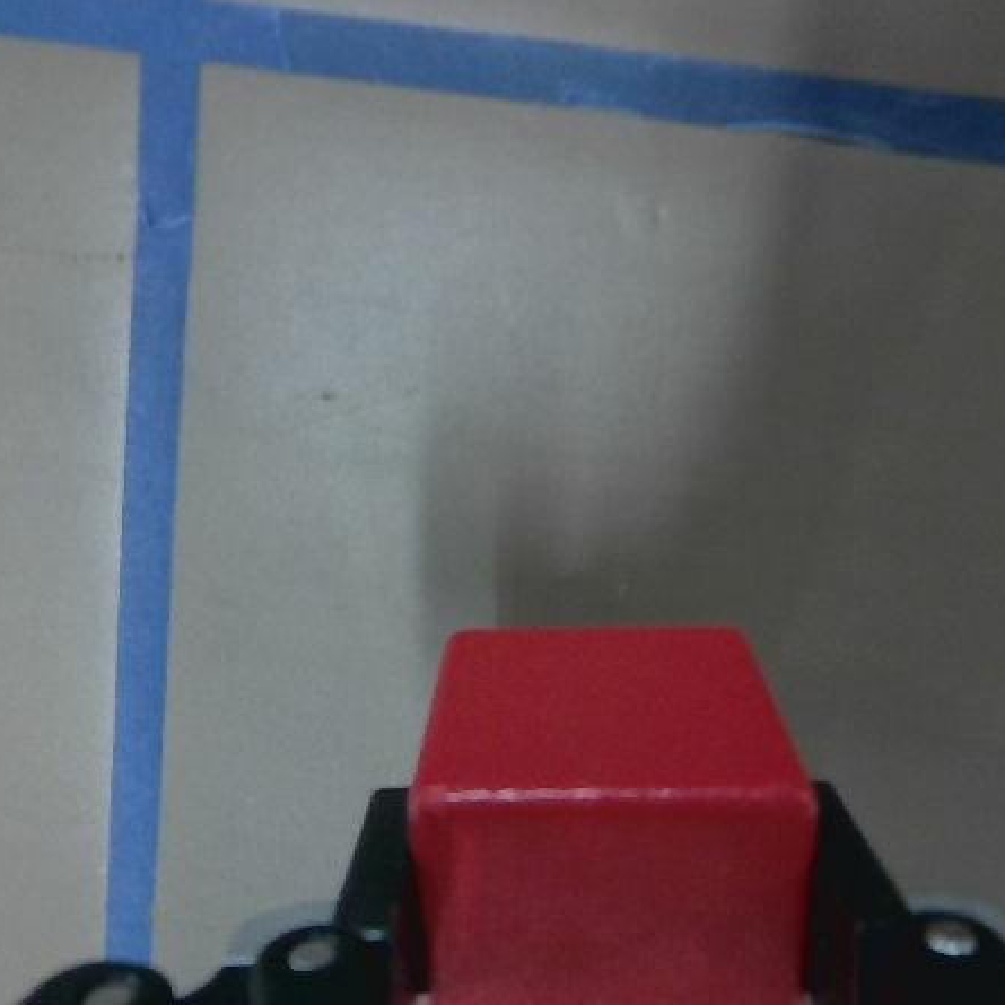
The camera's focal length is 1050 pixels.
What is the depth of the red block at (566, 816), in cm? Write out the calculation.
Physical size ≈ 4.8 cm
Opposite edges: (412, 816), (814, 816)
Size in pixels = 814 − 412 = 402 px
Distance from the camera = focal length × physical size ÷ size in pixels = 1050 × 4.8 ÷ 402 = 12.5 cm
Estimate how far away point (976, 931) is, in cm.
10.9
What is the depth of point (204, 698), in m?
0.21
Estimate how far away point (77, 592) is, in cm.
20.3
